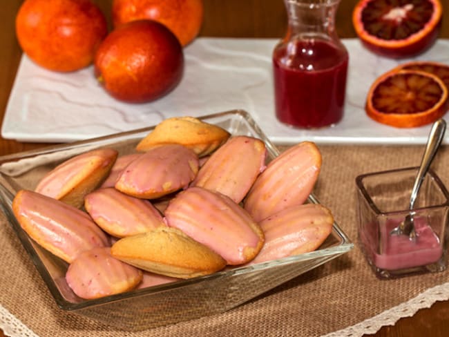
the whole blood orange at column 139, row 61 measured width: 6.5 centimeters
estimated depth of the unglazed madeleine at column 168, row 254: 71.6 centimeters
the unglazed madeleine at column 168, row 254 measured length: 6.6 centimeters
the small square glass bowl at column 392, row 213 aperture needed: 6.2 centimeters
